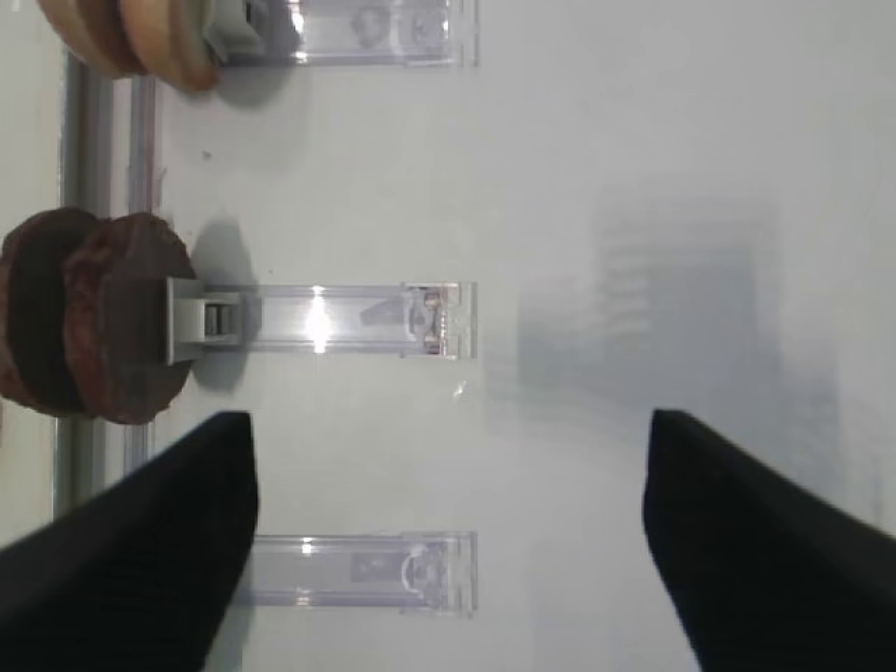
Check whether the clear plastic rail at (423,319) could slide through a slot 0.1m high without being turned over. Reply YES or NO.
YES
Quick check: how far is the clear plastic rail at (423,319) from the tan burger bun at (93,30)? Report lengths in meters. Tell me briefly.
~0.187m
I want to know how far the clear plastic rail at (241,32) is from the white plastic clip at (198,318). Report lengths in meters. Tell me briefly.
approx 0.138m
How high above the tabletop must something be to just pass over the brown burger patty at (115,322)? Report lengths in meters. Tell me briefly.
It reaches 0.095m.
